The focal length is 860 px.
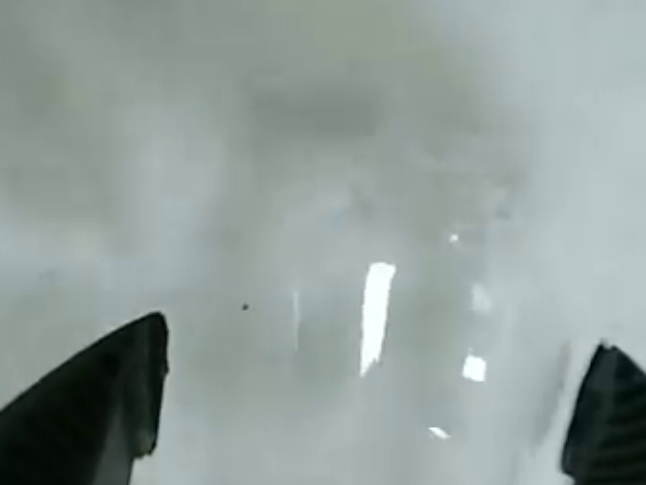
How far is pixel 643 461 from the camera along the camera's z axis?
105 mm

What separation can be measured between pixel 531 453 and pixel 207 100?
8.5cm

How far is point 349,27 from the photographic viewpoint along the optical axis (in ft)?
0.41

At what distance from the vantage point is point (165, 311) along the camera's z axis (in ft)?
0.46

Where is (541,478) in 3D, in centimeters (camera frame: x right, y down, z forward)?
(3.9, 4.3, 16.0)

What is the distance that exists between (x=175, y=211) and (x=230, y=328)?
2.3 centimetres

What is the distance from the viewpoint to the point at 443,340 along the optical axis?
14.7cm

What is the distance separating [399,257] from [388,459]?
0.129 feet

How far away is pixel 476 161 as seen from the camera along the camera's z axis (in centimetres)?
13.5

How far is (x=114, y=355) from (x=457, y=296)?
0.06 m

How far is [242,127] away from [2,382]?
0.199 feet

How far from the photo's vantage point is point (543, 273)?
5.65 inches

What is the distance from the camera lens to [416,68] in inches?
5.07

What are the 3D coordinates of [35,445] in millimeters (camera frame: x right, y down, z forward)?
(-35, 25, 102)

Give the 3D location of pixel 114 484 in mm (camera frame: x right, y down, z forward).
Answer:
(-27, 31, 110)

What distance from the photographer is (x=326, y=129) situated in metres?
0.13

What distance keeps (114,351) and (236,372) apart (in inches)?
1.14

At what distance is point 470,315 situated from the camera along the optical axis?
14.5cm
